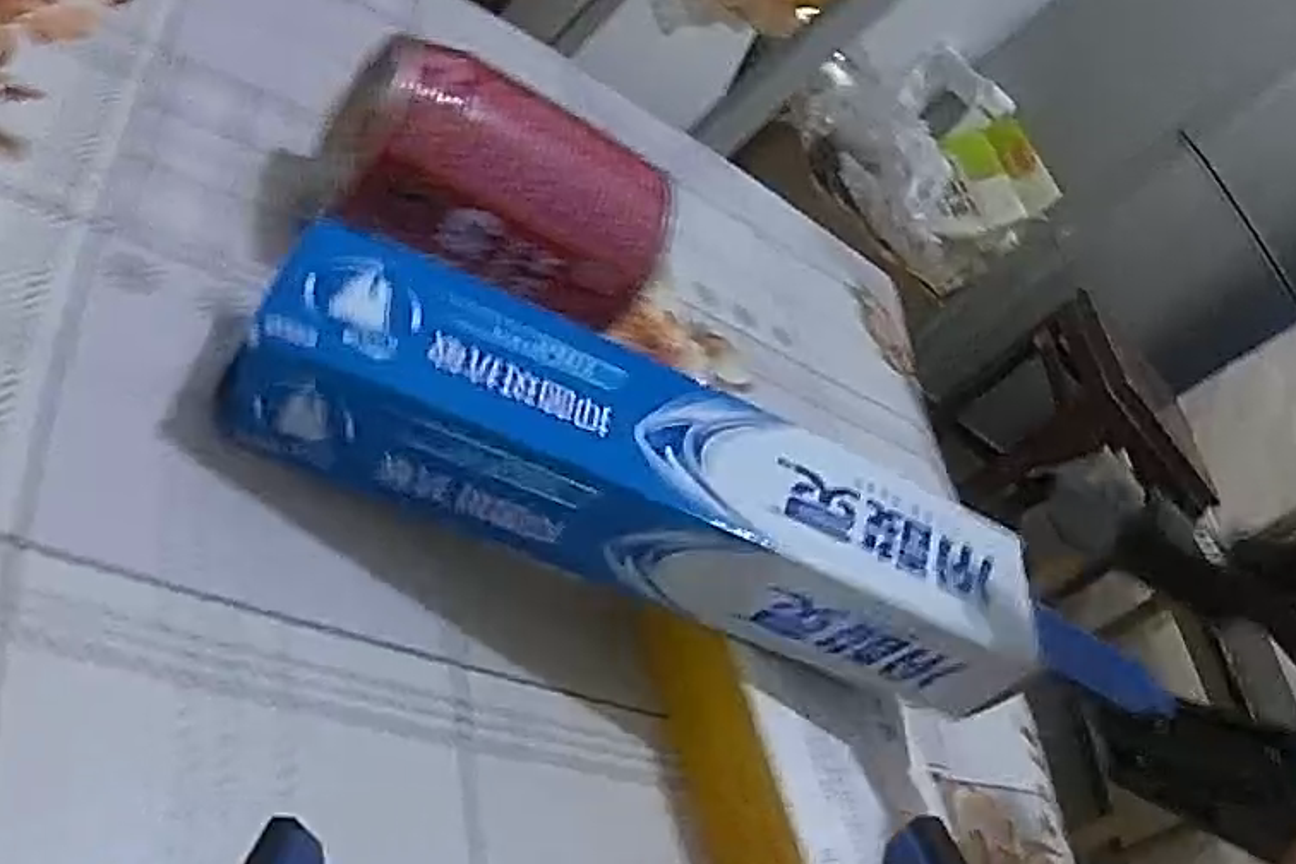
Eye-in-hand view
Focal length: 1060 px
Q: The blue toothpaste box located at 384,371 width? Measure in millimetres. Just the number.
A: 50
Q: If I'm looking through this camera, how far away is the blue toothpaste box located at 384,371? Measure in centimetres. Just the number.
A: 20.3
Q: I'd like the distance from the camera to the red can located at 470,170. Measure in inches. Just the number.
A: 9.7
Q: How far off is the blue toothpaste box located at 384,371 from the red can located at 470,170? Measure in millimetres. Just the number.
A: 76
